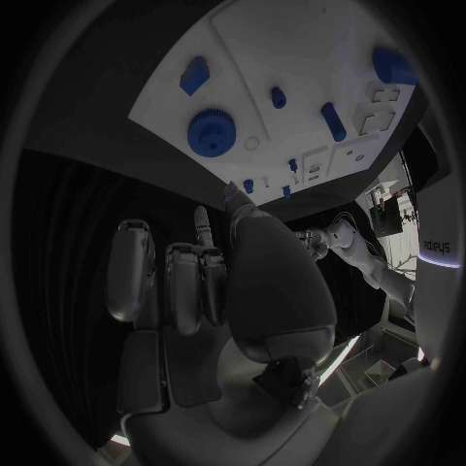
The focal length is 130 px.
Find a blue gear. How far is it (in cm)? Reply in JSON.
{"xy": [211, 133], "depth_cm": 12.7}
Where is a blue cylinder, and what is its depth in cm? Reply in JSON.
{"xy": [332, 118], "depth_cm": 9.6}
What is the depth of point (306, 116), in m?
0.12
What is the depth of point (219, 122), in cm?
12.5
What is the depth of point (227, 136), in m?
0.14
